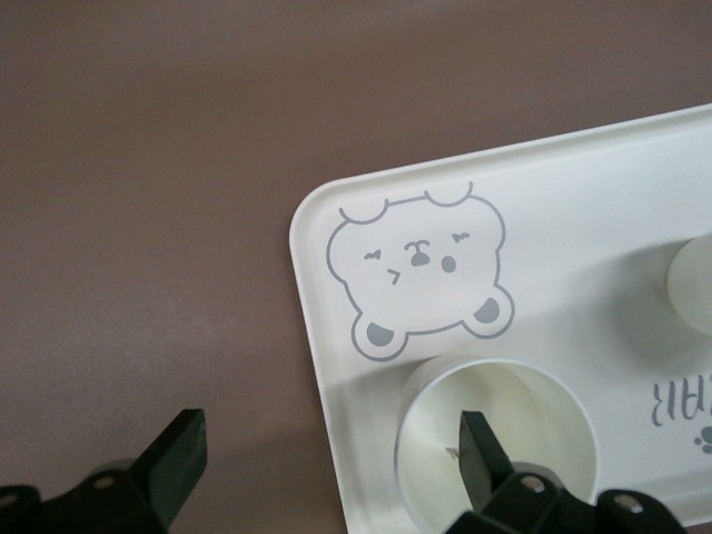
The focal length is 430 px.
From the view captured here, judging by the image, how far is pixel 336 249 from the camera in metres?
0.247

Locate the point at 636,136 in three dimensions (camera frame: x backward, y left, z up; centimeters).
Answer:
(-25.0, -16.2, 7.9)

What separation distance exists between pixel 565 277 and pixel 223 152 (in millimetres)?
212

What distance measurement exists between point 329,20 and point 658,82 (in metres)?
0.199

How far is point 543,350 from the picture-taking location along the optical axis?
0.244m

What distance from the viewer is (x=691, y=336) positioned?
244mm

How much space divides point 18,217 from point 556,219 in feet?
1.034

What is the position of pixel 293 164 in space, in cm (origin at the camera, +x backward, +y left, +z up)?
(-25.3, 3.9, 6.3)

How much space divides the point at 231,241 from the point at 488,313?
0.153 metres

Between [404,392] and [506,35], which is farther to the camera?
[506,35]

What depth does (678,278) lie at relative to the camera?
237 millimetres

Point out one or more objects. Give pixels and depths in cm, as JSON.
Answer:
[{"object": "tray", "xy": [579, 223], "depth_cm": 24.7}]

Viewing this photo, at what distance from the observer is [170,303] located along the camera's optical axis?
0.817ft

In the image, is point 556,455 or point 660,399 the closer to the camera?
point 556,455

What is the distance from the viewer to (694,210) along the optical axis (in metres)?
0.247

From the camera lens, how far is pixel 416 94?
254mm

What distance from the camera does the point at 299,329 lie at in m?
0.247
